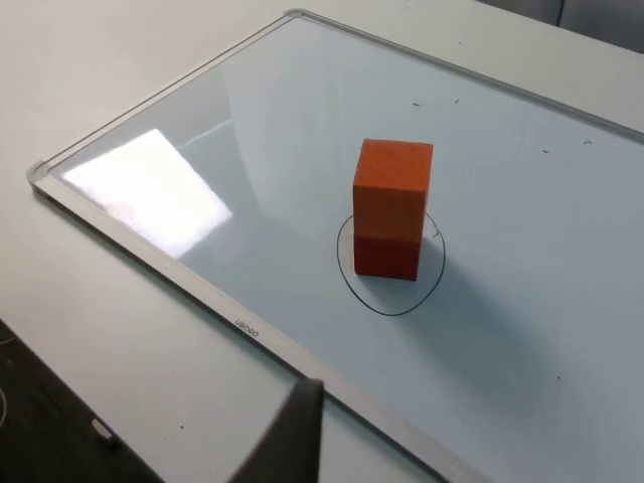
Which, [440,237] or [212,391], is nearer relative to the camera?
[212,391]

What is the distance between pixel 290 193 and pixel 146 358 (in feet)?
0.643

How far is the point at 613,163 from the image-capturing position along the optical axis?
1.846 feet

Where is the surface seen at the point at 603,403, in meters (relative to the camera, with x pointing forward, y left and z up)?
(0.409, -0.186, -0.095)

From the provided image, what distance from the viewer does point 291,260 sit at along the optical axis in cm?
50.3

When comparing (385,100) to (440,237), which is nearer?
(440,237)

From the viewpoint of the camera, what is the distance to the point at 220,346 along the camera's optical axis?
0.456 meters

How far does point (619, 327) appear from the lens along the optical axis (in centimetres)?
44.6

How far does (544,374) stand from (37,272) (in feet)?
1.326

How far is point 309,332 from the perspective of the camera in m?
0.456

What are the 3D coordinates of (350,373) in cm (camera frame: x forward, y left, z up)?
(43.3, -2.1, -8.1)

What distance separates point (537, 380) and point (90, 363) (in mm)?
318

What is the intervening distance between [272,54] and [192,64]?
0.304 ft

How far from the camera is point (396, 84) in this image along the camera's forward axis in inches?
26.18

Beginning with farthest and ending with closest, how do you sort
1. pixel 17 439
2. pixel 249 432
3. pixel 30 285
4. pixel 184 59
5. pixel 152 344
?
pixel 17 439 → pixel 184 59 → pixel 30 285 → pixel 152 344 → pixel 249 432

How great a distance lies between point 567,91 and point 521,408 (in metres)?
0.386

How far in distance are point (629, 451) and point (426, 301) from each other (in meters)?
0.164

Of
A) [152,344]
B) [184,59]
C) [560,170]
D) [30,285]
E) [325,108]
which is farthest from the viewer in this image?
[184,59]

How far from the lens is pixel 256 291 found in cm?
48.4

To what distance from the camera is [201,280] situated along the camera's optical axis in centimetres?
49.5

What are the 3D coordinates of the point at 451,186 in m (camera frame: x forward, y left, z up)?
(0.550, -0.116, 0.065)

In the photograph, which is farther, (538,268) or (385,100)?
(385,100)

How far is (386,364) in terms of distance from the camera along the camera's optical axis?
1.428ft
